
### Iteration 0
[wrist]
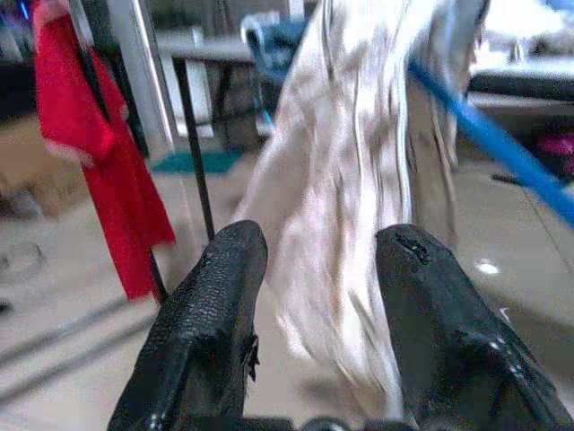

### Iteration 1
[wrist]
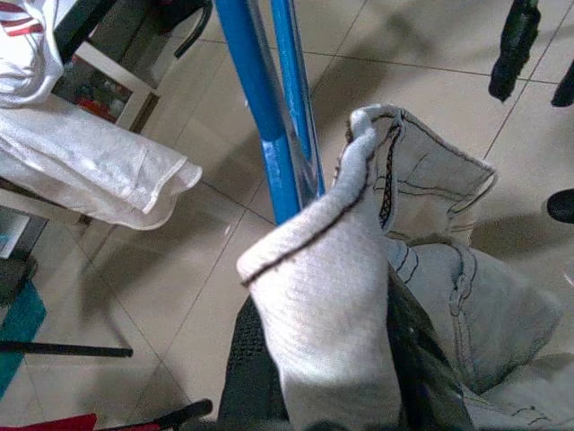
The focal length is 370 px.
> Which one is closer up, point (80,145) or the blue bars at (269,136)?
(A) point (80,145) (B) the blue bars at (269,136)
B
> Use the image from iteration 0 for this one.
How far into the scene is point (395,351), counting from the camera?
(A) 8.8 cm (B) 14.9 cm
A
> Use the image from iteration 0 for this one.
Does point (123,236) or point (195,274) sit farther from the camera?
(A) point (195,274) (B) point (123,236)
B
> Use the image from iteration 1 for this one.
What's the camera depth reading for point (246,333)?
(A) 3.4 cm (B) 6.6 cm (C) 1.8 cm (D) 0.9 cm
B
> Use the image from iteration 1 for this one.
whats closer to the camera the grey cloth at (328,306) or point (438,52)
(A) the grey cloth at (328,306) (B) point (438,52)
A
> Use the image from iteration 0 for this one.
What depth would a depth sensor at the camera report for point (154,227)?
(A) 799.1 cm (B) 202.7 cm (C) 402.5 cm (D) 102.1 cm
D
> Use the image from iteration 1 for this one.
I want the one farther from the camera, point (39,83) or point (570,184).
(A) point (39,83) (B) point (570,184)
B
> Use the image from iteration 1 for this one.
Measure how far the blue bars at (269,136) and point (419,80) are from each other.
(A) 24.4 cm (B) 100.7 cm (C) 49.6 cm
B
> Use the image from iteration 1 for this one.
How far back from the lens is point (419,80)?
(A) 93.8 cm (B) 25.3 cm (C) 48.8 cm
A
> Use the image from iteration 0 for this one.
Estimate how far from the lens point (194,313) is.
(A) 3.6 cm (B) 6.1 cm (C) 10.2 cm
B
